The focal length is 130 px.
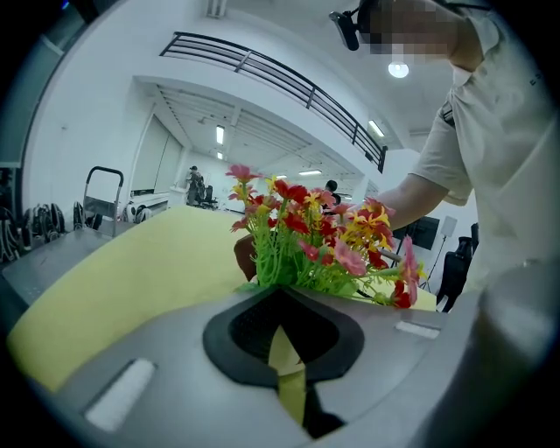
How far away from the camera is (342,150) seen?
8.727ft

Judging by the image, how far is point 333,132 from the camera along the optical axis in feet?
7.938

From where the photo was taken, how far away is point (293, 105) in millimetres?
1943

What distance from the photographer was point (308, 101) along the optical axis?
2168 millimetres

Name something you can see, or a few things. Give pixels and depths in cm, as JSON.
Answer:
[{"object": "flower pot", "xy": [245, 259], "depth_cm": 19.3}]

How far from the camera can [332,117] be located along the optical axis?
2.545 metres

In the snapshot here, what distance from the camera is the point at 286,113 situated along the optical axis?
1961mm

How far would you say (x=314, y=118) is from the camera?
7.112 ft
